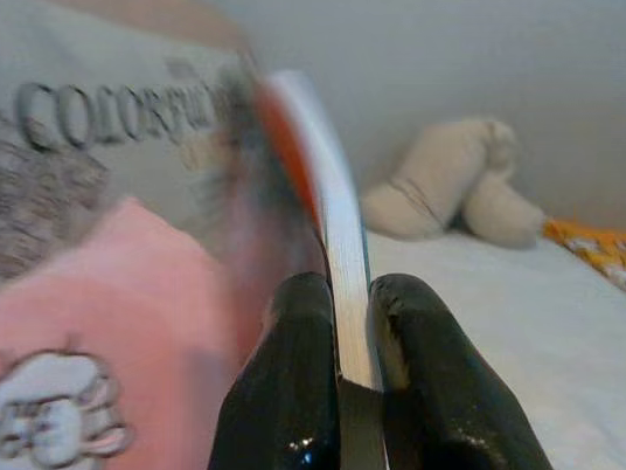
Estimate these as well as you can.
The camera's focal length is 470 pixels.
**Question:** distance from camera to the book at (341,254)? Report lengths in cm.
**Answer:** 9.9 cm

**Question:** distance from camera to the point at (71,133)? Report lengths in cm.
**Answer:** 47.0 cm

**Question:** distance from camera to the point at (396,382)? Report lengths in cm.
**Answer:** 7.0 cm

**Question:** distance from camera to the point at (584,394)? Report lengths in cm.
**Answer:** 61.6 cm

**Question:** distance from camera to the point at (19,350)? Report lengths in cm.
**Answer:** 25.0 cm

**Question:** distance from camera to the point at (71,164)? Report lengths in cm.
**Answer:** 46.6 cm

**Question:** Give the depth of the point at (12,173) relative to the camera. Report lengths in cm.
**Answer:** 39.6 cm

